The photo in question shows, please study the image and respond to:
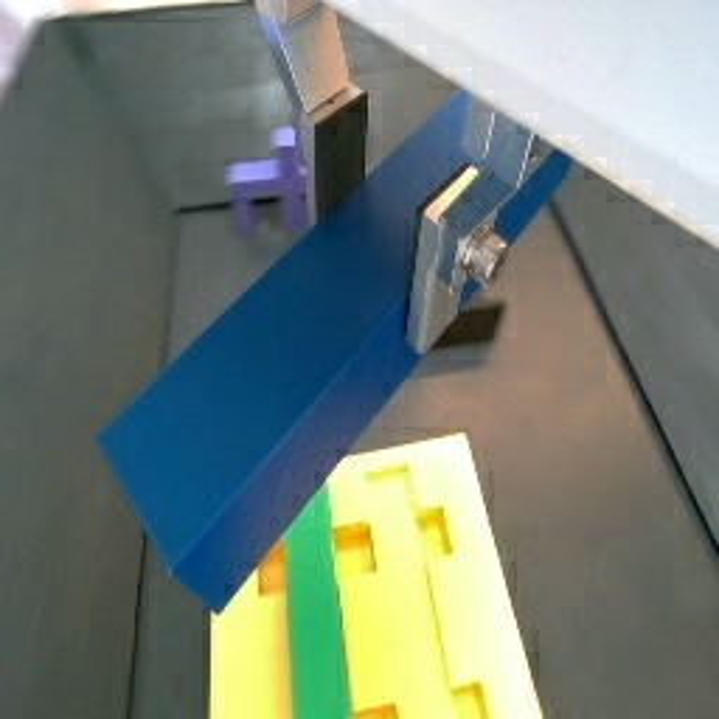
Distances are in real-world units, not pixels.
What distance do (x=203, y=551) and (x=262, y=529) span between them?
0.024m

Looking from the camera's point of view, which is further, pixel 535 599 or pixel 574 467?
pixel 574 467

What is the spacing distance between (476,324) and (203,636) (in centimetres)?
36.3

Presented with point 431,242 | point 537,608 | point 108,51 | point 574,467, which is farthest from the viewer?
point 108,51

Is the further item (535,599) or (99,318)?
(99,318)

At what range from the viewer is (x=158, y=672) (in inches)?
14.33

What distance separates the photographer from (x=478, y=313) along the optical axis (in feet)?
1.601

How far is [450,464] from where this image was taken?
15.44 inches

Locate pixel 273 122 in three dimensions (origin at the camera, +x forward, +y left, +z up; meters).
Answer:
(0.619, 0.109, 0.255)

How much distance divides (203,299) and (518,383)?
387 millimetres

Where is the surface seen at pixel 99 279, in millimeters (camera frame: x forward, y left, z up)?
(475, 273, 68)

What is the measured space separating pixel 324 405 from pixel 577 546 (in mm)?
375

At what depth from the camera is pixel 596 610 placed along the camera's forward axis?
0.387 metres

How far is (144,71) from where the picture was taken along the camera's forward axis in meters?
0.588

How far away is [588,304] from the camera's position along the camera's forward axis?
551 millimetres

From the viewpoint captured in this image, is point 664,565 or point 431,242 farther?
point 664,565

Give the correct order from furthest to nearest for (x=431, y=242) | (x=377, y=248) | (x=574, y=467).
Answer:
(x=574, y=467) → (x=377, y=248) → (x=431, y=242)

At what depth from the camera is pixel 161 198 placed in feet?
1.987

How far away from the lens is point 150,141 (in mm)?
603

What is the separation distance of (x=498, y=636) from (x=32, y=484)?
0.377m

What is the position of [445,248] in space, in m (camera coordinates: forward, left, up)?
(0.123, -0.026, 0.024)

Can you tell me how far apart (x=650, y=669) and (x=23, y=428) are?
1.783 feet

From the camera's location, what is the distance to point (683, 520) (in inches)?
16.69
